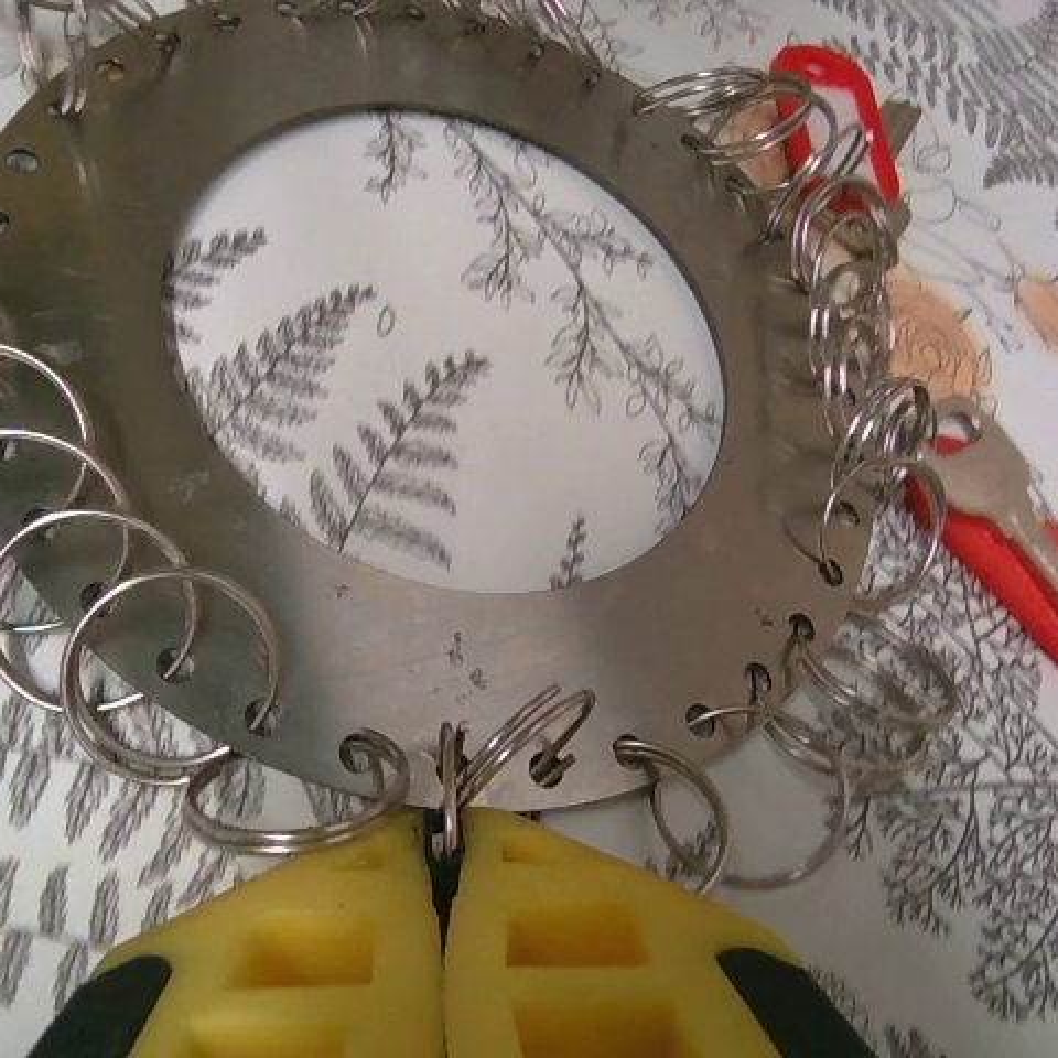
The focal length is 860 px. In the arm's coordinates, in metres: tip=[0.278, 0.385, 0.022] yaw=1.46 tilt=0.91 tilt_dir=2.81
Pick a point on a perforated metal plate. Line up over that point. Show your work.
Perforated metal plate: at (660, 633)
Going straight down, the gripper lands at: (425, 860)
Offset right in the image ≈ 0.033 m
Offset up in the image ≈ 0.029 m
Image right, in the arm's axes = (cos(yaw), sin(yaw)) = (cos(1.46), sin(1.46)) = (0.111, 0.994)
Image up, in the arm's axes = (-sin(yaw), cos(yaw)) = (-0.994, 0.111)
Move = offset right × image right + offset up × image up = 0.033 × (0.111, 0.994) + 0.029 × (-0.994, 0.111) = (-0.025, 0.036) m
Goal = tip + move = (0.278, 0.385) + (-0.025, 0.036) = (0.253, 0.421) m
Length of the move = √((-0.025)² + 0.036²) = 0.044 m
Already lined up (within 0.02 m)? 0.044 ≥ 0.02, so no
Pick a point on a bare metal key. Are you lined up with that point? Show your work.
Bare metal key: at (984, 474)
Going straight down, the gripper lands at: (425, 860)
Offset right in the image ≈ 0.097 m
Offset up in the image ≈ 0.060 m
Image right, in the arm's axes = (cos(yaw), sin(yaw)) = (cos(1.46), sin(1.46)) = (0.111, 0.994)
Image up, in the arm's axes = (-sin(yaw), cos(yaw)) = (-0.994, 0.111)
Move = offset right × image right + offset up × image up = 0.097 × (0.111, 0.994) + 0.060 × (-0.994, 0.111) = (-0.049, 0.103) m
Goal = tip + move = (0.278, 0.385) + (-0.049, 0.103) = (0.229, 0.488) m
Length of the move = √((-0.049)² + 0.103²) = 0.114 m
Lined up (within 0.02 m)? 0.114 ≥ 0.02, so no
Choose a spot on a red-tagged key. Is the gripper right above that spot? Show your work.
Red-tagged key: at (832, 71)
Going straight down, the gripper lands at: (425, 860)
Offset right in the image ≈ 0.088 m
Offset up in the image ≈ 0.153 m
Image right, in the arm's axes = (cos(yaw), sin(yaw)) = (cos(1.46), sin(1.46)) = (0.111, 0.994)
Image up, in the arm's axes = (-sin(yaw), cos(yaw)) = (-0.994, 0.111)
Move = offset right × image right + offset up × image up = 0.088 × (0.111, 0.994) + 0.153 × (-0.994, 0.111) = (-0.142, 0.104) m
Goal = tip + move = (0.278, 0.385) + (-0.142, 0.104) = (0.136, 0.489) m
Length of the move = √((-0.142)² + 0.104²) = 0.176 m
Lined up (within 0.02 m)? 0.176 ≥ 0.02, so no
